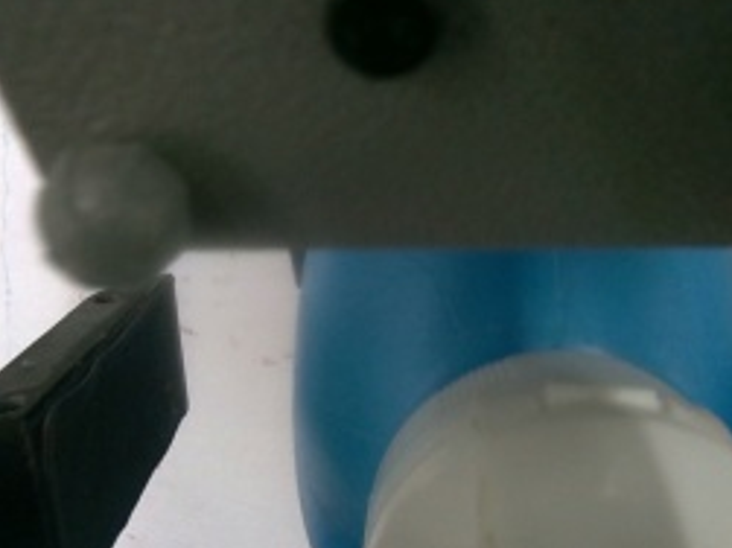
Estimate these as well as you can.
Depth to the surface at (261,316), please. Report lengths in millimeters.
328 mm

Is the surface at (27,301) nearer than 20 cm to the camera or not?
No

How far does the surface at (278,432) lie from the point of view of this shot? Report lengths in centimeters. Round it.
34 cm

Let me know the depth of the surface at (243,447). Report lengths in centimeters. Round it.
34 cm

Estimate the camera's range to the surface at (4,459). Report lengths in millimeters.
68 mm

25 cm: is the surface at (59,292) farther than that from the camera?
Yes

